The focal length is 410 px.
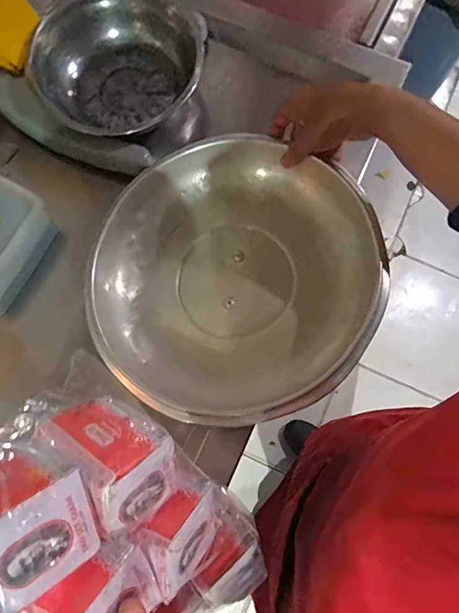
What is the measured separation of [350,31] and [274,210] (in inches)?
15.39

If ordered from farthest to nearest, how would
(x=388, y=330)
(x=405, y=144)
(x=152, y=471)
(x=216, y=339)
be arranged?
(x=388, y=330), (x=216, y=339), (x=405, y=144), (x=152, y=471)

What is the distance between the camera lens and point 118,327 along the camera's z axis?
0.452m

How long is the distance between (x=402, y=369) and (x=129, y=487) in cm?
125.1

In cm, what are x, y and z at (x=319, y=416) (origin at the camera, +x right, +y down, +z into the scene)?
(27.4, 33.6, 124.6)

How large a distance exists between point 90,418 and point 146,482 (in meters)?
0.053

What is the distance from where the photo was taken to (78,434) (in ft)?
0.777

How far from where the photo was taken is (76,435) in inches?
9.26

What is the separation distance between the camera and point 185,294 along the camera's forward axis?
0.469 m

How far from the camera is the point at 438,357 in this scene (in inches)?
52.77

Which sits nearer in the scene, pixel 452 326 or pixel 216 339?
pixel 216 339

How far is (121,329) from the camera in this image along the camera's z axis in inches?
17.78

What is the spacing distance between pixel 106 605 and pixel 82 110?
1.773 ft

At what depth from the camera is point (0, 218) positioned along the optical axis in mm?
440

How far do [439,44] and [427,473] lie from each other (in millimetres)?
1814

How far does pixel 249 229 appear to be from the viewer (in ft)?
1.550

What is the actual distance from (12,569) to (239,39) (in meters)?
0.621

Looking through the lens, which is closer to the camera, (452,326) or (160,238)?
(160,238)

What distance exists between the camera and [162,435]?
24.4 centimetres

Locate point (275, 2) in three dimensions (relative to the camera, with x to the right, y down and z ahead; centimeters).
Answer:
(8.8, -57.9, 81.4)

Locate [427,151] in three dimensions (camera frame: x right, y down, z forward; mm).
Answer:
(177, -138, 376)

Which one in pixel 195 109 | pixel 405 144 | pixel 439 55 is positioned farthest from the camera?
pixel 439 55

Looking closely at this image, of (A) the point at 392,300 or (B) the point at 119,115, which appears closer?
(B) the point at 119,115
